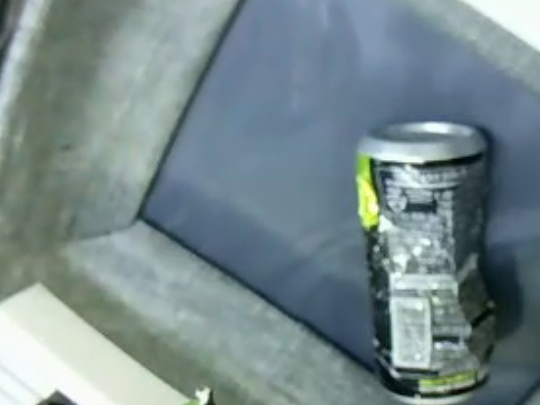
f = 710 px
Query: How far off is the CAN basket at (x=118, y=51) from point (x=182, y=390) (millimeters)?
Result: 155
Query: Please tell me the depth of point (x=182, y=390) as seen from the camera. (in millimeters)
Result: 323
Query: What depth would a depth sensor at the camera report for the CAN basket at (x=118, y=51) (millimeters)?
Result: 310
Query: Estimate the camera's range to point (x=294, y=32). (in millimeters)
Result: 308
Query: Measure point (x=294, y=32) to point (x=4, y=200), straight line. (in millimeters)
Result: 145
Query: depth of point (x=120, y=282)
(in millimeters)
Result: 359
Query: How far is point (x=284, y=90) to point (x=182, y=315) (millimeters)?
Result: 124
Query: I'd like the distance from the camera to point (x=182, y=315). (in millimeters)
Result: 357
